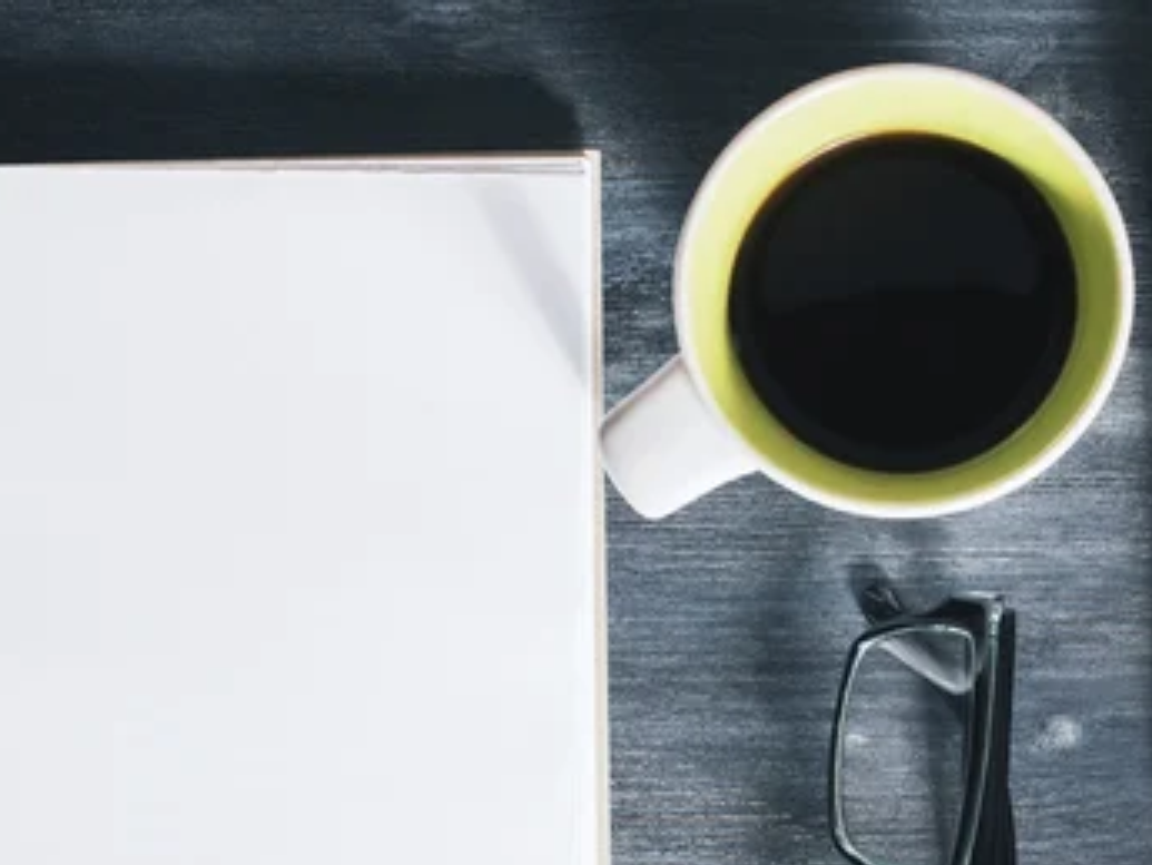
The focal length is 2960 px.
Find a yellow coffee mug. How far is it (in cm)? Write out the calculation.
Position in the image: (716, 385)
Edges: (609, 472), (1090, 158)
Apparent span = √((1090 - 609)² + (472 - 158)²) = 574 px
Actual span ≈ 11.8 cm
Distance = focal length · actual span / apparent span = 2960 · 11.8 / 574 = 60.9 cm
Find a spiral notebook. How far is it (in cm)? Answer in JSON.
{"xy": [252, 636], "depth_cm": 67.7}
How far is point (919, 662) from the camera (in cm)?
67.6
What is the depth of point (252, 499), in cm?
67.5
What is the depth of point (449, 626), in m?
0.674
